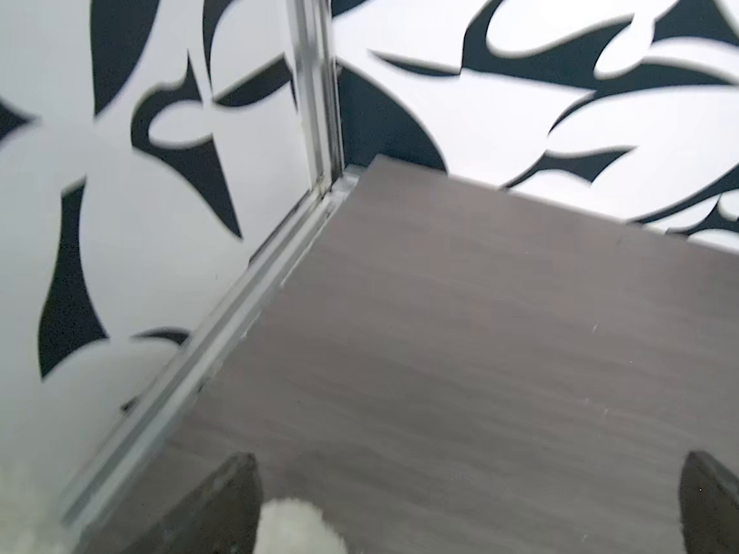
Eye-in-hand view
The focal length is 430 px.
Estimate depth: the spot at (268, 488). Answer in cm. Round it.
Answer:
29 cm
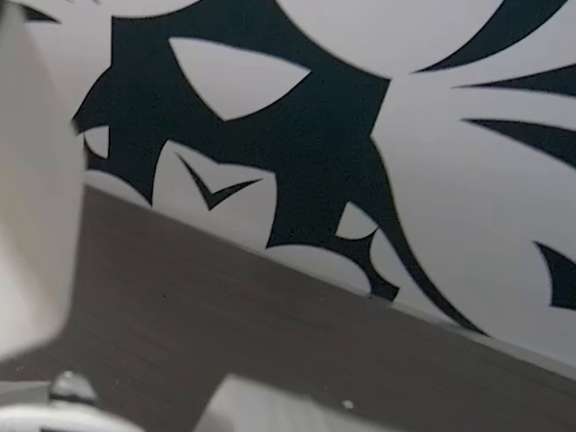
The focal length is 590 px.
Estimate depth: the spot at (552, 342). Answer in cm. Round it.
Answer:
56 cm
